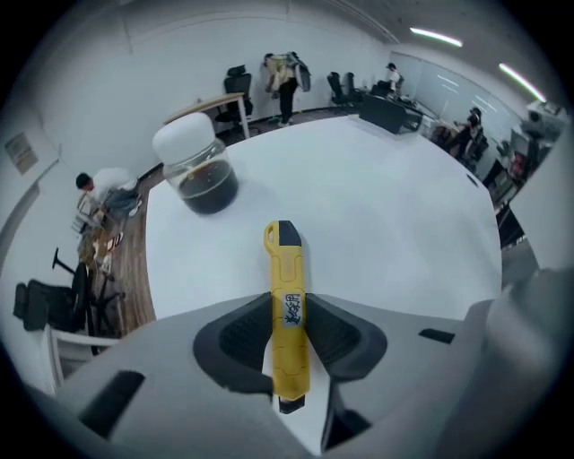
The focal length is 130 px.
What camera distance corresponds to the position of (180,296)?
107 millimetres

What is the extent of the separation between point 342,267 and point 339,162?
0.586 feet

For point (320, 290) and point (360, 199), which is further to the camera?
point (360, 199)

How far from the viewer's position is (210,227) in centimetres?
14.9

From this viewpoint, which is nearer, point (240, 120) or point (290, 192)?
point (290, 192)

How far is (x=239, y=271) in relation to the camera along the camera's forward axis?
122 mm

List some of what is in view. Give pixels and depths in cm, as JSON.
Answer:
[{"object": "jar", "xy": [199, 171], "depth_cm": 11.4}, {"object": "yellow knife", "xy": [285, 269], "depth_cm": 10.2}]

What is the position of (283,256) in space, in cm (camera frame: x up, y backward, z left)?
(-2.2, -10.6, 0.3)

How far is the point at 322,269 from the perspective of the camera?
0.12m

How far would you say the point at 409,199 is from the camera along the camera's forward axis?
0.16m

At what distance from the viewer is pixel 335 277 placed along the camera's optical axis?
4.55 inches

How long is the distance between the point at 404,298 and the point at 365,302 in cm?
4.4

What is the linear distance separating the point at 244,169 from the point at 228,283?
173 mm

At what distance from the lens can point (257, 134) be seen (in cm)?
197.3

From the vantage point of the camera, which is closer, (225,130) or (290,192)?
(290,192)

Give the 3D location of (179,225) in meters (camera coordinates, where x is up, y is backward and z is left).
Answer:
(0.005, -0.153, 0.143)

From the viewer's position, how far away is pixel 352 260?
12.3 centimetres
